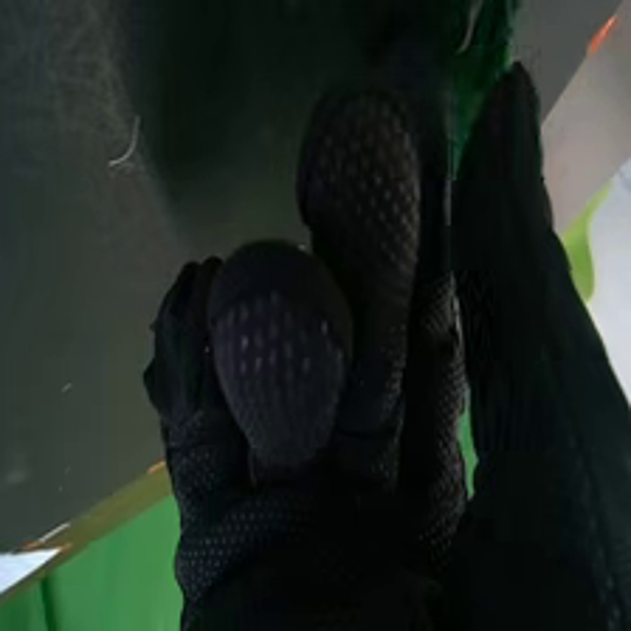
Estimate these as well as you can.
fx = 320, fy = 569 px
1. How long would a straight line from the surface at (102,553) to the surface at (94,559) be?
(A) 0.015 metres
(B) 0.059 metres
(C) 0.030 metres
C
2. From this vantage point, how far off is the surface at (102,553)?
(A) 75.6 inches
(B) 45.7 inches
B
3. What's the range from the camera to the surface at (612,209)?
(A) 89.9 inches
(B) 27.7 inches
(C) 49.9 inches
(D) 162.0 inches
A
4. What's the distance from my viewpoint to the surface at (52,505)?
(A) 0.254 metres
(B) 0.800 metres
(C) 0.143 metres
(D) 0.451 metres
A
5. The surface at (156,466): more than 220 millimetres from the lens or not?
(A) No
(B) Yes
B
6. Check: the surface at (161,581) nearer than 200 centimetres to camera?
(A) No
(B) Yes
B
